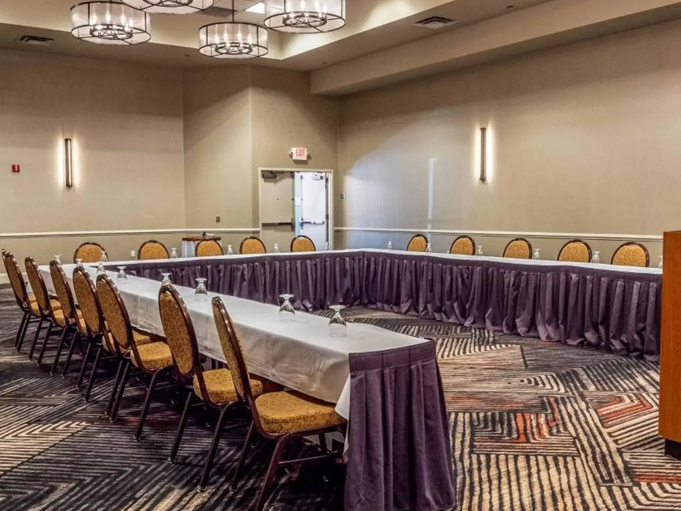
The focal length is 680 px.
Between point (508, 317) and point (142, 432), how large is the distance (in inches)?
170

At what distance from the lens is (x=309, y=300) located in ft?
28.2

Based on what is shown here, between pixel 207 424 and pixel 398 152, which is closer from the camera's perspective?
pixel 207 424

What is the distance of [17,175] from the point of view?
11360 mm

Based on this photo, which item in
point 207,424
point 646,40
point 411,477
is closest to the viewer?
point 411,477

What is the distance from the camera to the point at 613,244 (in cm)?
925

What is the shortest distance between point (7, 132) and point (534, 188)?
28.0ft

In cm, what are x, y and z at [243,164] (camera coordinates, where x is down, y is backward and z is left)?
(-164, -1230, 177)

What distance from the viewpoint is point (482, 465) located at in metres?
3.57

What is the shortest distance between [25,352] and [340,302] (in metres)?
4.02

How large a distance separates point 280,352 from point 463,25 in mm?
7960

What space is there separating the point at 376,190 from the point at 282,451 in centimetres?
1016

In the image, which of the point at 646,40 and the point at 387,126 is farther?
the point at 387,126

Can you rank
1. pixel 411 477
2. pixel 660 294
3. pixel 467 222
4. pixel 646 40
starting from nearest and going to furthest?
1. pixel 411 477
2. pixel 660 294
3. pixel 646 40
4. pixel 467 222

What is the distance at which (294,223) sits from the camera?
1299 centimetres

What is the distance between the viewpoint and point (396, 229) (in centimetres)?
1242

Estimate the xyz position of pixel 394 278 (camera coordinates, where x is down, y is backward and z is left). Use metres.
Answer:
(0.29, -8.65, -0.67)

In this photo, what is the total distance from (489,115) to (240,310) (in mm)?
7642

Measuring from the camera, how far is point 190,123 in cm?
1298

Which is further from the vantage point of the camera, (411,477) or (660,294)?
(660,294)

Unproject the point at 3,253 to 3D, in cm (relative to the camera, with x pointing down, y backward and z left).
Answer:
(-2, -658, 332)

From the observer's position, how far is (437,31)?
33.7 ft

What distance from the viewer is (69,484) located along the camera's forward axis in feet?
10.7
